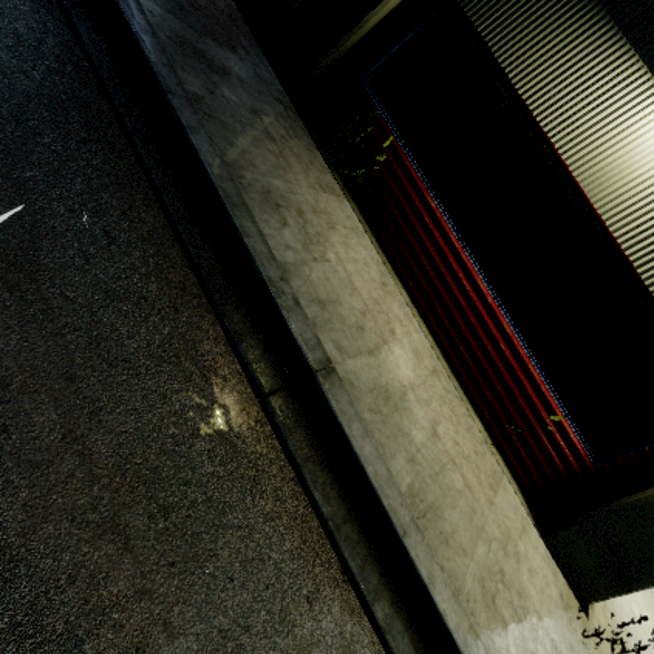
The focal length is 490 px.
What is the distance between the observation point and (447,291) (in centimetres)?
669

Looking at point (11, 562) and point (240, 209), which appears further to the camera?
point (240, 209)

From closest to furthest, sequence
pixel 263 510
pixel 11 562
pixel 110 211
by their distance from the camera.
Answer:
pixel 11 562 → pixel 263 510 → pixel 110 211

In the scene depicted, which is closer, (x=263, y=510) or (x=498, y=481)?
(x=263, y=510)

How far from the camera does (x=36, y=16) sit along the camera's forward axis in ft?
12.6

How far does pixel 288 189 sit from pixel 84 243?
2.59m

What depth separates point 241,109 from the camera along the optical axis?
5.37 m

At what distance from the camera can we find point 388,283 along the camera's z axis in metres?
6.25

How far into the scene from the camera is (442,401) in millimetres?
5673

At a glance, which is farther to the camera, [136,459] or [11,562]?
[136,459]

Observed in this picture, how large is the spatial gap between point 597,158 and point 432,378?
10.8 ft

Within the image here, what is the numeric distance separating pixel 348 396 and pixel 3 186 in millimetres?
2685

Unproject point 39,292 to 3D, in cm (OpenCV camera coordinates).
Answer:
(-151, -19, 270)

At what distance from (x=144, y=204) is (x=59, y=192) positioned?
2.16 feet

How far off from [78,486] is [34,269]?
1.19 metres

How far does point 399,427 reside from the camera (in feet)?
14.8

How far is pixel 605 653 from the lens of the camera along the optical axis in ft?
18.7

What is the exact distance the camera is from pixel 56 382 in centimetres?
253

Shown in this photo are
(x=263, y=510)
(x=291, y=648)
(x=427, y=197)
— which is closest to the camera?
(x=291, y=648)

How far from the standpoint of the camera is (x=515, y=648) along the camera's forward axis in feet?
13.6

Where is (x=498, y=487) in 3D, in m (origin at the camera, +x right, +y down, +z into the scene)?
(2.00, 1.85, 5.68)

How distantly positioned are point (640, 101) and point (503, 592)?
5450mm

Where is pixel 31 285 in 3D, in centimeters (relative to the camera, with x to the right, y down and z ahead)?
(-154, -23, 269)
